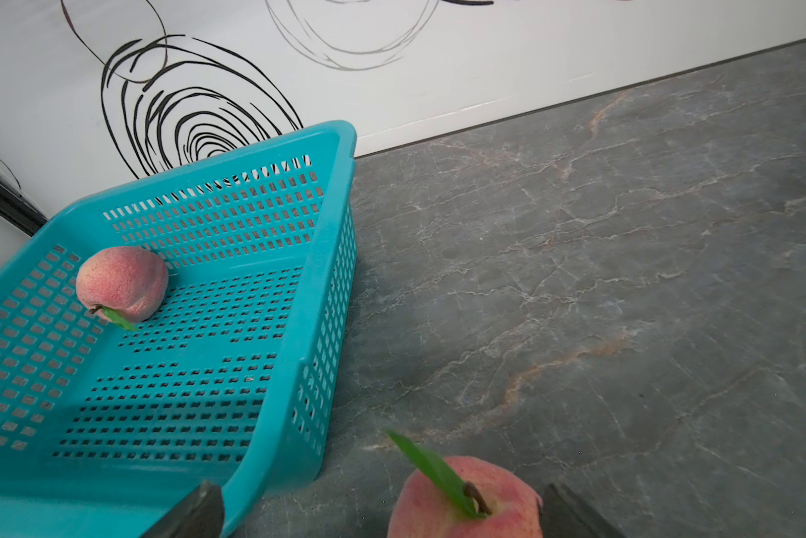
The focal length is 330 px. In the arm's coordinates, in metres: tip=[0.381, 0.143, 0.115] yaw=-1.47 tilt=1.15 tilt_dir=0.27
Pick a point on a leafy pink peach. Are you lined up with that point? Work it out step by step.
Leafy pink peach: pixel (464, 521)
Spot straight below the gripper: (424, 484)
Offset right in the picture ~ 0.013 m
Offset up in the picture ~ -0.011 m
Picture right, in the arm's axes = (cos(yaw), sin(yaw)) = (cos(-1.47), sin(-1.47)) = (0.101, -0.995)
Picture up, in the arm's axes = (-sin(yaw), cos(yaw)) = (0.995, 0.101)
Move = offset right * picture right + offset up * picture up = 0.013 * (0.101, -0.995) + (-0.011) * (0.995, 0.101) = (-0.010, -0.014) m
Target = tip + move = (0.381, 0.143) + (-0.010, -0.014) = (0.371, 0.129) m
Length of the move = sqrt((-0.010)**2 + (-0.014)**2) = 0.017 m
Lined up (within 0.02 m)? 0.017 < 0.02, so yes
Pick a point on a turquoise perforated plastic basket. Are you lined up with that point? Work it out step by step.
Turquoise perforated plastic basket: pixel (70, 511)
Spot straight below the gripper: (424, 484)
Offset right in the picture ~ -0.131 m
Offset up in the picture ~ -0.010 m
Picture right, in the arm's axes = (cos(yaw), sin(yaw)) = (cos(-1.47), sin(-1.47)) = (0.101, -0.995)
Picture up, in the arm's axes = (-sin(yaw), cos(yaw)) = (0.995, 0.101)
Move = offset right * picture right + offset up * picture up = -0.131 * (0.101, -0.995) + (-0.010) * (0.995, 0.101) = (-0.023, 0.129) m
Target = tip + move = (0.381, 0.143) + (-0.023, 0.129) = (0.358, 0.272) m
Length of the move = sqrt((-0.023)**2 + 0.129**2) = 0.131 m
Lined up (within 0.02 m)? 0.131 >= 0.02, so no
